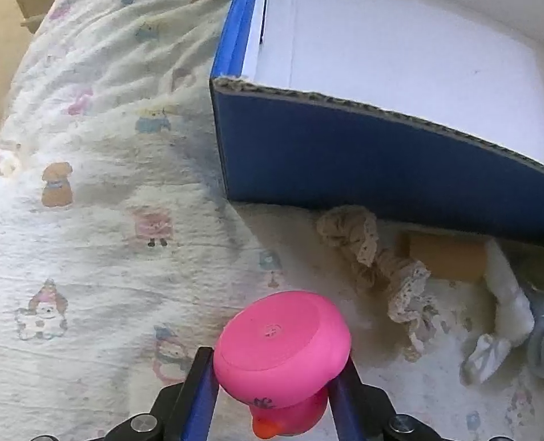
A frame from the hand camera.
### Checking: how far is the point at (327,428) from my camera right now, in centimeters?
14

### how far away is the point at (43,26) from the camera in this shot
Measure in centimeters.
22

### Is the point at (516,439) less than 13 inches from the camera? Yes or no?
yes

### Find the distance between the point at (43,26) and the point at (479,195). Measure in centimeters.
33

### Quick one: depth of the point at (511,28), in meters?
0.25

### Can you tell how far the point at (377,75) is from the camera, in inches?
9

